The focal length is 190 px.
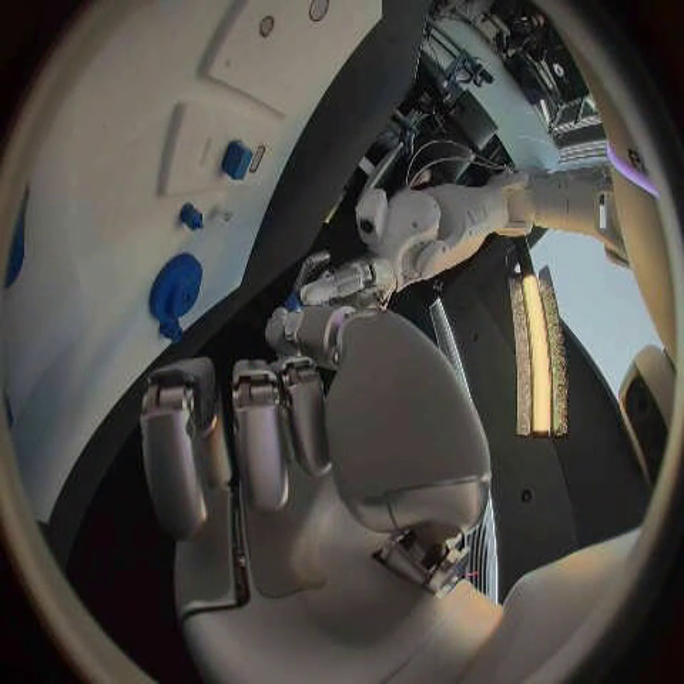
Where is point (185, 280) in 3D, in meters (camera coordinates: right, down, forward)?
(-0.141, -0.047, 0.144)

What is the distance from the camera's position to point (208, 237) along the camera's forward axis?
162mm

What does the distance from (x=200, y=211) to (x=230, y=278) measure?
0.146m

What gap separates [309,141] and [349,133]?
5.77 inches

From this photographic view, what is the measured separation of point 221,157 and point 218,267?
133 millimetres

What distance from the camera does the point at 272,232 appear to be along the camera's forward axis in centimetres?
31.8

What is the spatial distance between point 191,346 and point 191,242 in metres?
0.185

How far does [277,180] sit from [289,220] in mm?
146

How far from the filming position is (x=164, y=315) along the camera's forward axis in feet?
0.462

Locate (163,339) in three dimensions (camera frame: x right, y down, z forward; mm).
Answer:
(-204, -2, 171)

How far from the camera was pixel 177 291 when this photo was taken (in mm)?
138

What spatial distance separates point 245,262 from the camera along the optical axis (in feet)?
0.942

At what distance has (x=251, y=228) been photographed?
0.783ft

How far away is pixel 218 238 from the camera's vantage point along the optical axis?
18.0cm

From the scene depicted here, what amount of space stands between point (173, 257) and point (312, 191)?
31.7 cm

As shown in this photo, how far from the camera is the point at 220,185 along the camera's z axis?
125 mm

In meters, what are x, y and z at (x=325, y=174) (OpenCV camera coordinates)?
(-0.024, -0.285, 0.349)

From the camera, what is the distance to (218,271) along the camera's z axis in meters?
0.221
